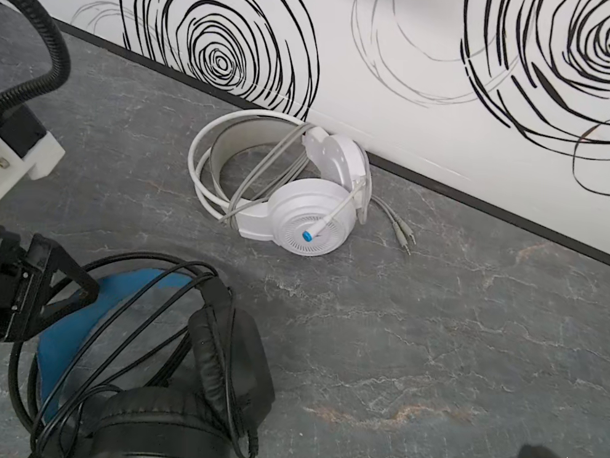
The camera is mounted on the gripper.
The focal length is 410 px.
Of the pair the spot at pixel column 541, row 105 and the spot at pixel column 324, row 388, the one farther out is the spot at pixel column 541, row 105.
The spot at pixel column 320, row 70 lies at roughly 22.7 inches from the camera.
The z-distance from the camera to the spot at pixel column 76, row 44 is 24.6 inches.
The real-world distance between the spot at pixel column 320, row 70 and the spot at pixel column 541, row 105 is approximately 11.3 inches.
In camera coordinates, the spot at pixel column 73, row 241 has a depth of 17.8 inches.
